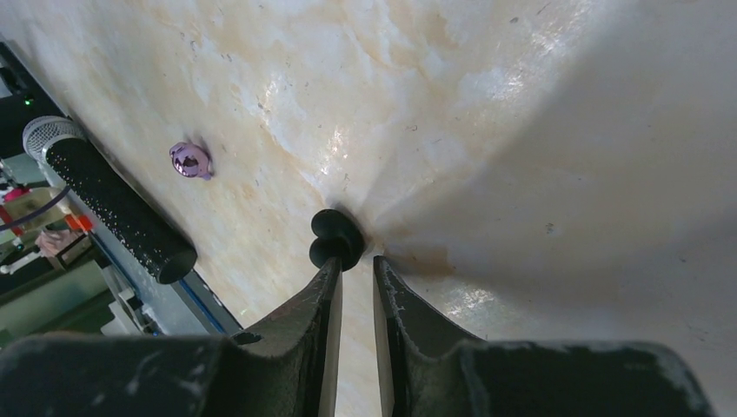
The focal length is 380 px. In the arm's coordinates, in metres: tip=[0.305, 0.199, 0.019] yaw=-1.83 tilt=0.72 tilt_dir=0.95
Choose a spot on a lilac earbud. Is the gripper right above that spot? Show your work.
Lilac earbud: pixel (190, 158)
Where the gripper would land: (362, 259)
Gap right in the image ≈ -0.120 m
Gap up in the image ≈ 0.005 m
Image right, in the arm's axes = (cos(yaw), sin(yaw)) = (cos(-1.83), sin(-1.83)) = (-0.256, -0.967)
Image up, in the arm's axes = (-sin(yaw), cos(yaw)) = (0.967, -0.256)
Move = gap right × image right + gap up × image up = -0.120 × (-0.256, -0.967) + 0.005 × (0.967, -0.256) = (0.036, 0.115) m
Goal = tip + move = (0.305, 0.199) + (0.036, 0.115) = (0.341, 0.314) m
Distance to move = √(0.036² + 0.115²) = 0.121 m
Lined up (within 0.02 m)? 0.121 ≥ 0.02, so no
